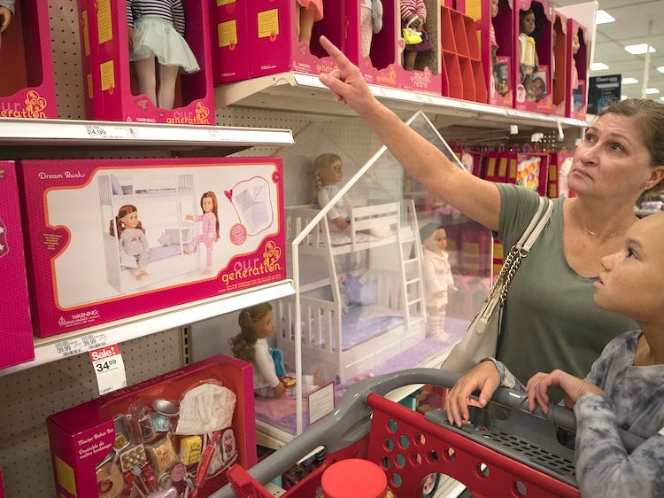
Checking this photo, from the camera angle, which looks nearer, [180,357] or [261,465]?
[261,465]

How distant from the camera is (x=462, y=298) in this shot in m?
2.31

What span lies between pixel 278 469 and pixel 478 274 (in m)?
1.72

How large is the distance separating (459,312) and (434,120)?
998mm

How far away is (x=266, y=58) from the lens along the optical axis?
132cm

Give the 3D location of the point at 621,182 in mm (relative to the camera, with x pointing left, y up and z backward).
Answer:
(-753, 172, -1309)

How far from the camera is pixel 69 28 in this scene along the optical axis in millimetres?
1430

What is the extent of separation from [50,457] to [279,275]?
862 mm

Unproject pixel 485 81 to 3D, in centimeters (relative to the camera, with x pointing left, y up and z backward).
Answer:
(-67, 72, -220)

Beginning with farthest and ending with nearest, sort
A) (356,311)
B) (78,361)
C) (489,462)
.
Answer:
(356,311)
(78,361)
(489,462)

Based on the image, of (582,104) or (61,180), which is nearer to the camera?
(61,180)

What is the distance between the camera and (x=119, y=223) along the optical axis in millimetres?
1097

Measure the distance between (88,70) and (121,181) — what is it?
15.3 inches

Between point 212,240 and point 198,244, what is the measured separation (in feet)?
0.12

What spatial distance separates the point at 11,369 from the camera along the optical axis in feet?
3.01

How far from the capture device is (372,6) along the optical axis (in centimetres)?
163

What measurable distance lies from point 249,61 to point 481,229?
138 centimetres

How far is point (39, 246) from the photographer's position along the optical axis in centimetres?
100

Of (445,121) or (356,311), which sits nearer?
(356,311)

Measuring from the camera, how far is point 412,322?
205 cm

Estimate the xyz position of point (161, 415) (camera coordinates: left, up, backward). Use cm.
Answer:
(43, -42, -134)

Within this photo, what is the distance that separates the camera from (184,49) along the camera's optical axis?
4.16 ft

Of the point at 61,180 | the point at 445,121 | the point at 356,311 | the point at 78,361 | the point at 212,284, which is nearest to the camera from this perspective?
the point at 61,180
